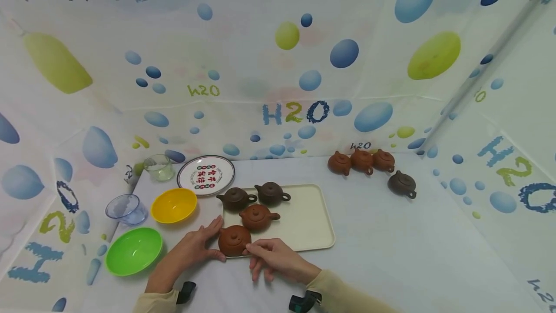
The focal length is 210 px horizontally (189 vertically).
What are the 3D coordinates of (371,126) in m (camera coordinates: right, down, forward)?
(0.298, -0.109, 0.704)

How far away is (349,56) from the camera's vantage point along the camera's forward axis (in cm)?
50.0

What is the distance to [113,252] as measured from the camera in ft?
1.573

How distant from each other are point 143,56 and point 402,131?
780 millimetres

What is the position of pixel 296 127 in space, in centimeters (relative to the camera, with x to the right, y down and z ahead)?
(4.0, -9.9, 66.3)

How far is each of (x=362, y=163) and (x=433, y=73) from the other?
0.342m

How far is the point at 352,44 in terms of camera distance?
480 mm

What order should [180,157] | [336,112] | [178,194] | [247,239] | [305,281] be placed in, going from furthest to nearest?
[180,157]
[336,112]
[178,194]
[247,239]
[305,281]

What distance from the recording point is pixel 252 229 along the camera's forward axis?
543 mm

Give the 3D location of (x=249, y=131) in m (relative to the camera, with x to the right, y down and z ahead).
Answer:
(-0.107, -0.085, 0.651)

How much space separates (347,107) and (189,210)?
551 millimetres

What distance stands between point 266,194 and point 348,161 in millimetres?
310

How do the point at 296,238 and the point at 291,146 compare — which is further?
the point at 291,146

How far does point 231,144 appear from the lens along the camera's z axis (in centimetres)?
68.9

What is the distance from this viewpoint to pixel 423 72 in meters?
0.552

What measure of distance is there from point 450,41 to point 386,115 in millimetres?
245

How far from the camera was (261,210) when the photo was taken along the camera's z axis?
552 mm

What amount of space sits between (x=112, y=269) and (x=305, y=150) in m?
0.619

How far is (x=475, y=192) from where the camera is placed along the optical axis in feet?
1.973

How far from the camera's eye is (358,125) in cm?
69.0

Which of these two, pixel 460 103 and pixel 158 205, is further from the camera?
pixel 460 103

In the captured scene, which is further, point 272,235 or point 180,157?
point 180,157

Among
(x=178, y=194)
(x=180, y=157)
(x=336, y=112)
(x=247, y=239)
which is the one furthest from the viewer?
(x=180, y=157)
